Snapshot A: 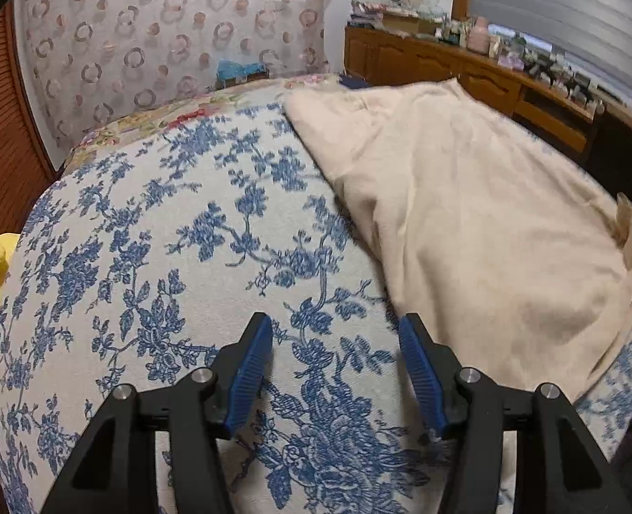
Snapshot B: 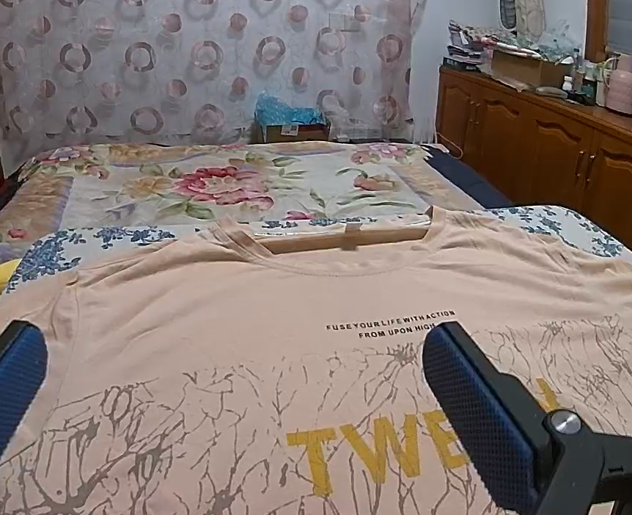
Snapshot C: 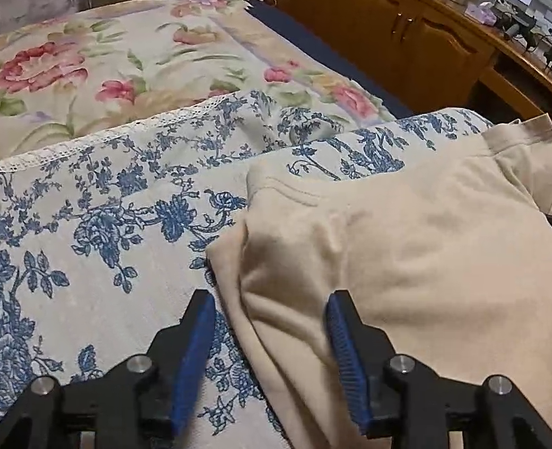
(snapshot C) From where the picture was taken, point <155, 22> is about 85.7 centimeters away.
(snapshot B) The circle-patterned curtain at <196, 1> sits 179.3 centimeters from the camera.
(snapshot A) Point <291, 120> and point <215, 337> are 24.1 centimeters apart.
